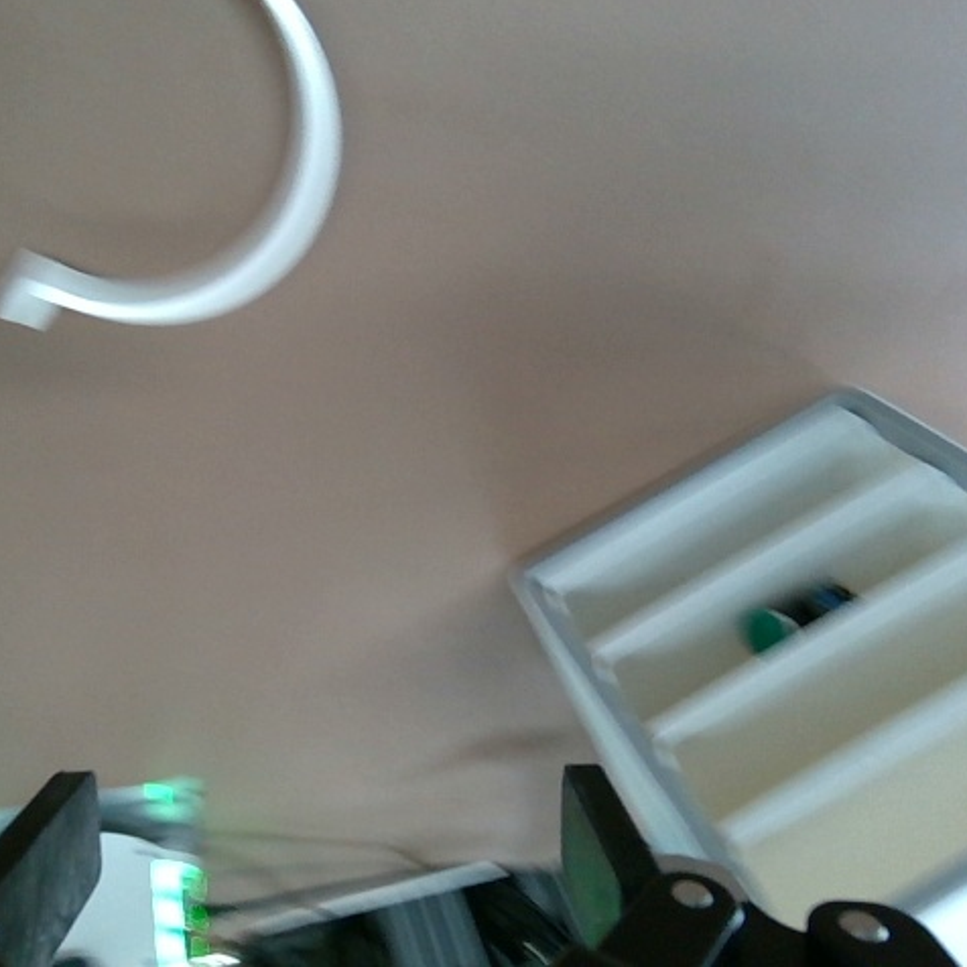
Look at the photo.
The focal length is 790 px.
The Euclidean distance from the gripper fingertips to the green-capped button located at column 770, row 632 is 44.6 cm.
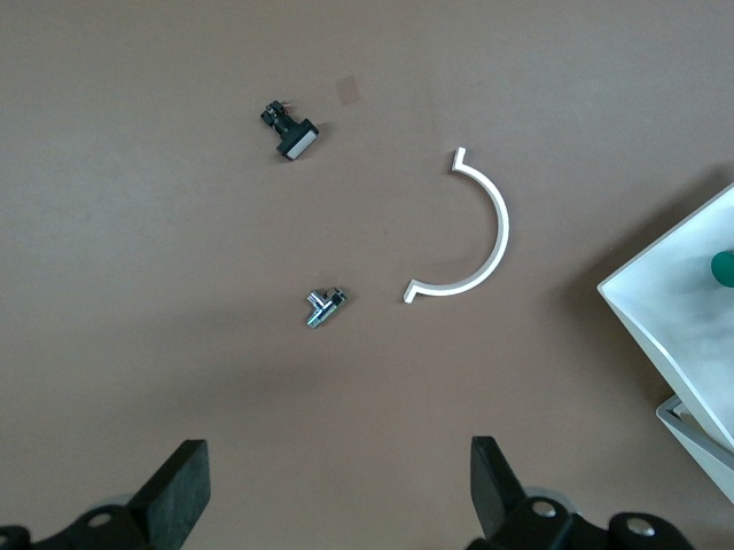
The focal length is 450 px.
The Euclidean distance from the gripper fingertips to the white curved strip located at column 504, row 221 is 42.2 cm.
